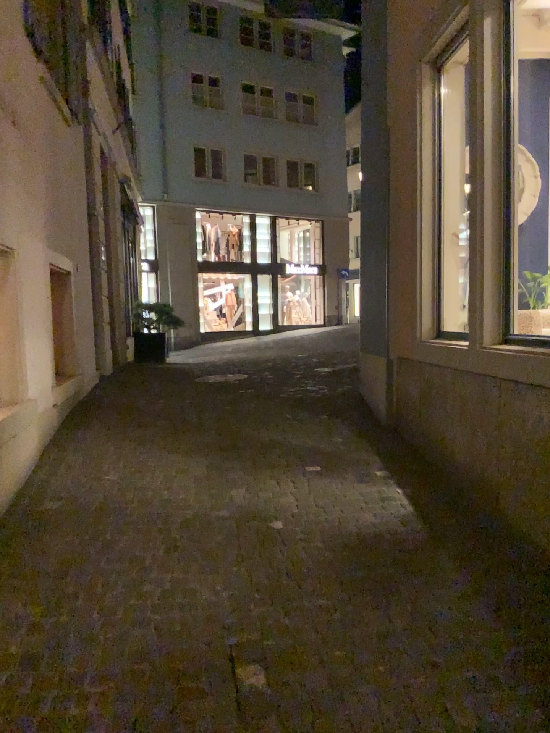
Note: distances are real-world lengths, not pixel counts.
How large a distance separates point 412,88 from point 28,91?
109 inches

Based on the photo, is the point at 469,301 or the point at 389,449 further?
the point at 389,449

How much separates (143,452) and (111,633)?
233 centimetres

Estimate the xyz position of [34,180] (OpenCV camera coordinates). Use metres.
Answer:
(-1.74, -1.30, 4.42)

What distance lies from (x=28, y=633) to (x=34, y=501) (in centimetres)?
137

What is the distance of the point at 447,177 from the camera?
438 centimetres

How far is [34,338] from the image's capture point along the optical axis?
14.4 ft

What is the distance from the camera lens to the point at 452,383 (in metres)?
3.79

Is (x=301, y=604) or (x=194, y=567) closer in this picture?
(x=301, y=604)

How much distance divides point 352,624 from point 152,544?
115 centimetres

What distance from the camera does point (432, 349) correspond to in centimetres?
407

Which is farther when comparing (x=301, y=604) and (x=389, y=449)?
(x=389, y=449)

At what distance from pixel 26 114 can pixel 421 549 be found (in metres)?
3.79

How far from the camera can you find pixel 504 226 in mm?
3420

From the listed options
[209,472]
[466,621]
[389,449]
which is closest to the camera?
[466,621]

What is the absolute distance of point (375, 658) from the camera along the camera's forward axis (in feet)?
7.19

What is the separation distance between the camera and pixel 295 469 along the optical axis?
13.9ft

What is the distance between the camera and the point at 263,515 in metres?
3.46

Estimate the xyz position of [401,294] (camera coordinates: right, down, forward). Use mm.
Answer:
(1008, -503, 4812)

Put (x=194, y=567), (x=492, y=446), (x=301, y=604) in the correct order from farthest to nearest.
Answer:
(x=492, y=446) > (x=194, y=567) > (x=301, y=604)

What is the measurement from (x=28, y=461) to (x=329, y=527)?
2.05 meters

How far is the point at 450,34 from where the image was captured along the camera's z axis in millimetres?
3746

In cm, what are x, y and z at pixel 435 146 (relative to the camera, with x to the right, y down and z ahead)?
(117, -154, 442)
